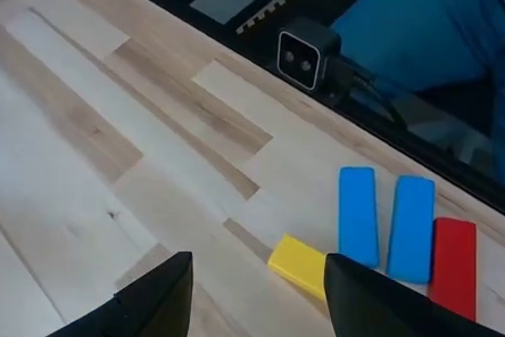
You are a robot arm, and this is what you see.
Q: Would denying that the red block at 453,268 is to the right of the yellow block at 298,264 be a mistake?
A: Yes
Q: If the red block at 453,268 had been mistakenly moved to exactly where the yellow block at 298,264 is, which way would it need to go back in the image, left or right?
A: Right
